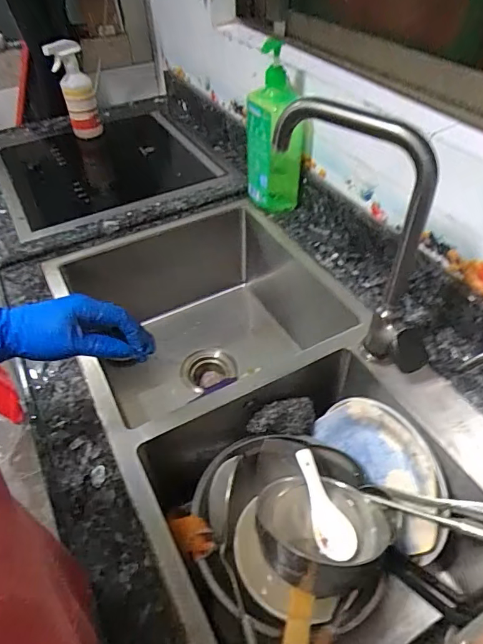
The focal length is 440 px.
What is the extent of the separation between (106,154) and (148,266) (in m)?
0.391

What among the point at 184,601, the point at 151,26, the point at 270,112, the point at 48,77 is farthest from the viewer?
the point at 151,26

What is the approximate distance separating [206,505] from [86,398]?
0.673ft

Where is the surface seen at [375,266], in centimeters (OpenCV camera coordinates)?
(21.9, -9.0, 72.5)

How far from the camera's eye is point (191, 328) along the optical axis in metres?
0.920

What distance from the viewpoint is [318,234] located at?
810 mm

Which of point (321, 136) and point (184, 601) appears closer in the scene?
point (184, 601)

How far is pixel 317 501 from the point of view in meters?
0.554

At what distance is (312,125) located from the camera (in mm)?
714

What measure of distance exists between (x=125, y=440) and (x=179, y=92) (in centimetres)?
96.7

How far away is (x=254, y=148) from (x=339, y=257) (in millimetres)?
249

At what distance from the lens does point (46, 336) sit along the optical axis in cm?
40.0

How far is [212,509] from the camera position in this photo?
1.781 feet

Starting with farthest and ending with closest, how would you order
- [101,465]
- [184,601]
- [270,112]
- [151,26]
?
[151,26] > [270,112] > [101,465] > [184,601]

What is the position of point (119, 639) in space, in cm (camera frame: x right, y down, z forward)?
(-11.0, 28.8, 40.2)

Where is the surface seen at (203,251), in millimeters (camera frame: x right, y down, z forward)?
(-78, -144, 914)

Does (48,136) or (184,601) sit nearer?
(184,601)

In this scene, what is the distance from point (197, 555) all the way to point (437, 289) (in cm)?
48.0

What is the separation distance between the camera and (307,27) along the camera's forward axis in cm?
74.2

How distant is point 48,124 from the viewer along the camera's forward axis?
3.660ft

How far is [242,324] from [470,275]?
1.500 ft

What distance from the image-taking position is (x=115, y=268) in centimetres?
83.0
